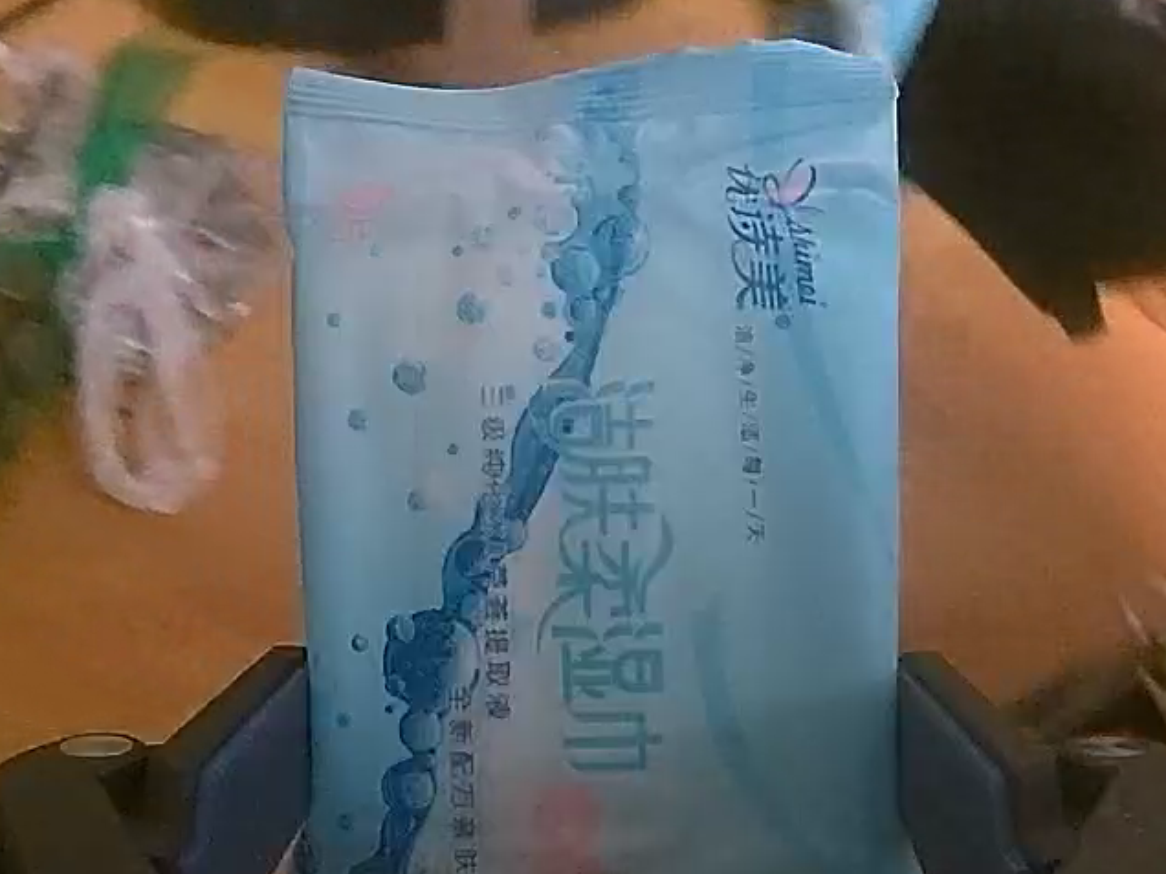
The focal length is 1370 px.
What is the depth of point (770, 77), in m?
0.148
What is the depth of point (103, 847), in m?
0.081
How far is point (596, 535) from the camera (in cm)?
13.5
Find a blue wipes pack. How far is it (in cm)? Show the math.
Pixel: (593, 314)
Endpoints: (301, 546), (897, 546)
Size in the image = 897 - 301 = 596 px
True size: about 6.0 cm
Depth = focal length * true size / size in the image = 1370 * 6.0 / 596 = 13.8 cm
